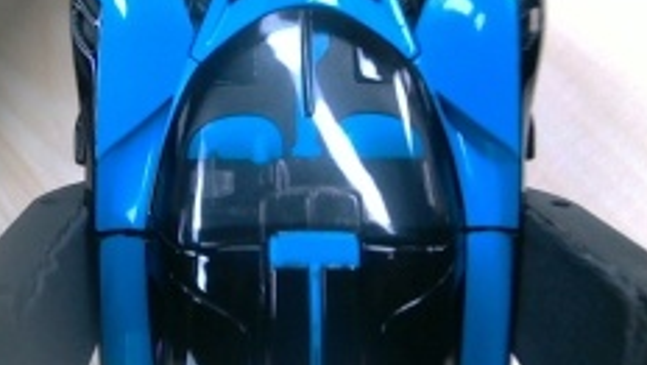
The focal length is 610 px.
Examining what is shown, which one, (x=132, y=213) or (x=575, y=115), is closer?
(x=132, y=213)

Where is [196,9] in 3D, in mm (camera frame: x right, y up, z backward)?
(-17, 23, -80)

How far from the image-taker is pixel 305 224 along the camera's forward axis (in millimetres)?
76

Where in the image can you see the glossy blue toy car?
(308, 132)

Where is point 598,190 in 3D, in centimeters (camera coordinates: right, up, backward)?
(6.4, -0.2, -15.3)

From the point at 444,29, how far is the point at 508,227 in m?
0.027

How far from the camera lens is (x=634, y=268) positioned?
0.074 m

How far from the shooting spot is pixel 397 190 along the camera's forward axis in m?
0.079

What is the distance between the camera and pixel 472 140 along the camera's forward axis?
8.3 cm

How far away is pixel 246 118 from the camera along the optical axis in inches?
3.09

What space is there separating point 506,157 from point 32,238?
0.062 meters

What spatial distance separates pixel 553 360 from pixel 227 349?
4.2 cm

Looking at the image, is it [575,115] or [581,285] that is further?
[575,115]

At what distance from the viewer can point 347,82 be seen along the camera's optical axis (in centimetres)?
8.0

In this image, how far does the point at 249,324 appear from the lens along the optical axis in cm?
7.5

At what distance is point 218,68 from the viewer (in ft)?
0.260
